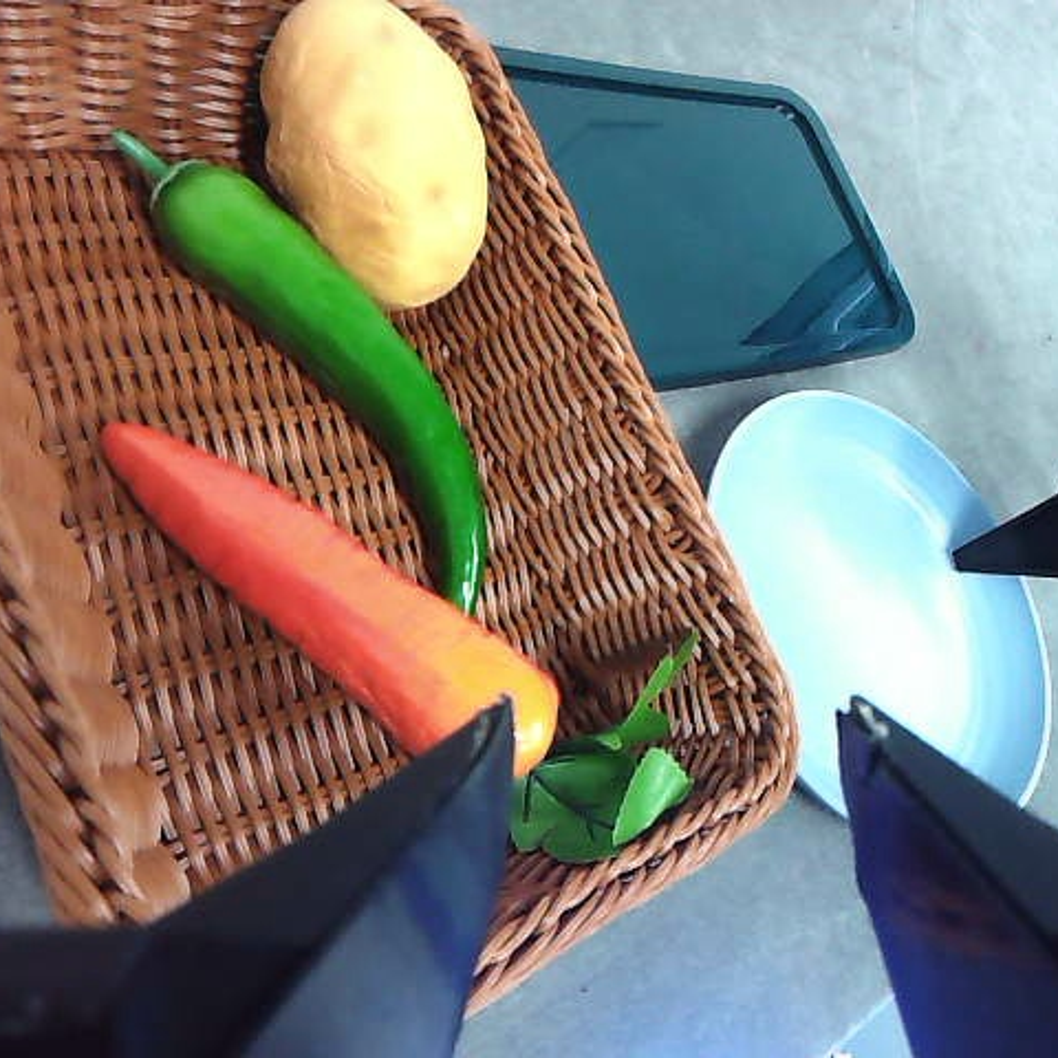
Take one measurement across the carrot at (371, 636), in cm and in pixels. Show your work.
True size ≈ 13.9 cm
Edge pixels: (104, 450), (542, 755)
Size in pixels = √((542 - 104)² + (755 - 450)²) = 534 px
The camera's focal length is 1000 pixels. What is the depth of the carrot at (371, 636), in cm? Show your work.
Distance from the camera = focal length · true size / size in pixels = 1000 · 13.9 / 534 = 26.0 cm
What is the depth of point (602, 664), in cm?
32.9
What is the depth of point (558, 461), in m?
0.34
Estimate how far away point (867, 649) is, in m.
0.44
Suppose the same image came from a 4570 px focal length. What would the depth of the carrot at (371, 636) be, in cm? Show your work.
Distance from the camera = focal length · true size / size in pixels = 4570 · 13.9 / 534 = 119.0 cm
